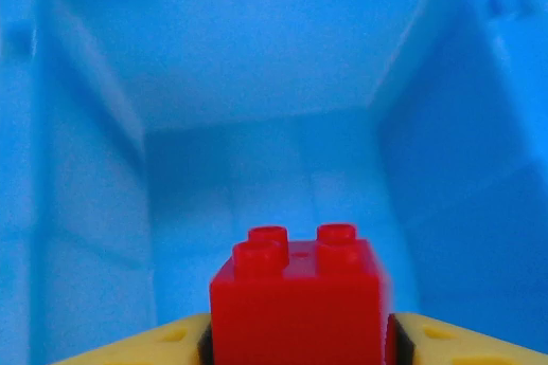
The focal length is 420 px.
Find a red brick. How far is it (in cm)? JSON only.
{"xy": [296, 296], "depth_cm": 6.7}
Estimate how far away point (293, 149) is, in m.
0.223
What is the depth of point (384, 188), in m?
0.221
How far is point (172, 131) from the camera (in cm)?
21.7
